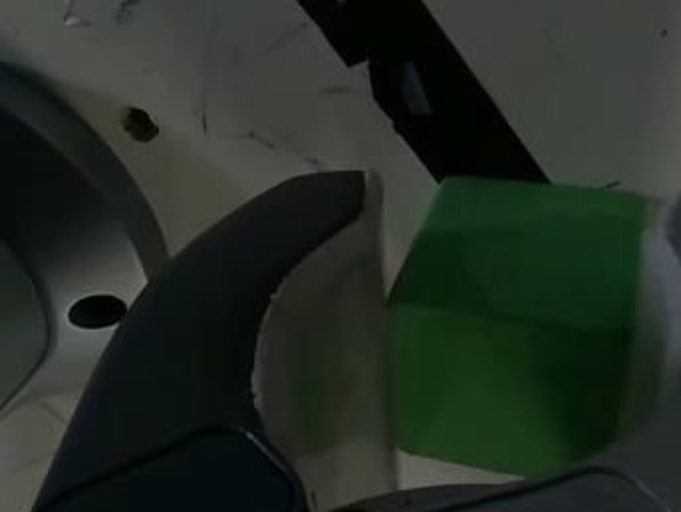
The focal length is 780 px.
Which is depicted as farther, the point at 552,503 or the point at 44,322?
the point at 44,322

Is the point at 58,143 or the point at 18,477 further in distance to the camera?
the point at 18,477

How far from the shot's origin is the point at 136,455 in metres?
0.07

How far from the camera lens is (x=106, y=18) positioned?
16.4 cm

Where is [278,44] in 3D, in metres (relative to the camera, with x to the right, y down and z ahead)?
(-0.012, -0.042, 0.153)

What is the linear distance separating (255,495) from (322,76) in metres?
0.10

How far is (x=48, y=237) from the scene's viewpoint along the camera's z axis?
0.19 metres

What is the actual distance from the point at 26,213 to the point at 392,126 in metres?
0.09

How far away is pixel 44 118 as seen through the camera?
7.05 inches

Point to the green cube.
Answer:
(521, 322)

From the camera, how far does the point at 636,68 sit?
0.430ft

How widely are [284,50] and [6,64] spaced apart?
71 millimetres

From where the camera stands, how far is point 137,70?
0.17 meters

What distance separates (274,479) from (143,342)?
24mm

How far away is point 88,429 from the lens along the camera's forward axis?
0.249ft

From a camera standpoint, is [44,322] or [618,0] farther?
[44,322]

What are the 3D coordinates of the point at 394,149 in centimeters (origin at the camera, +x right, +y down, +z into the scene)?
(1.1, -2.2, 15.8)

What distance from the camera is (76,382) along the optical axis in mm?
218
